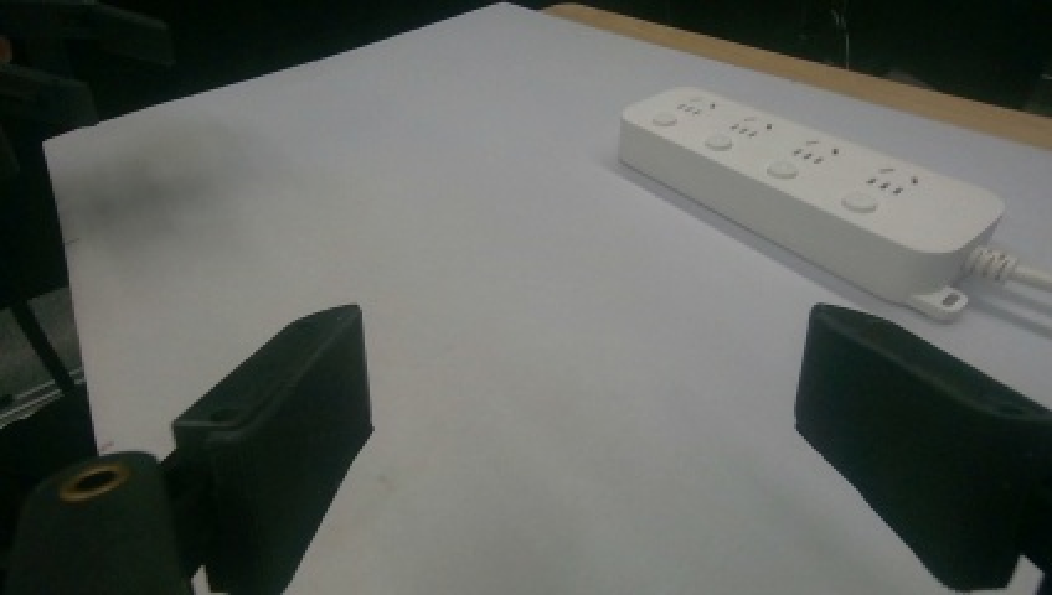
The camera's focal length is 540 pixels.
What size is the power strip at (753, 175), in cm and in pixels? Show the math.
Real size ≈ 18.9 cm
Opposite edges: (621, 125), (967, 257)
Apparent size = sqrt((967 - 621)^2 + (257 - 125)^2) = 370 px
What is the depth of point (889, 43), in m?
1.600
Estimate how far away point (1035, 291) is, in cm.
24.4
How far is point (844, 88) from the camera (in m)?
0.449
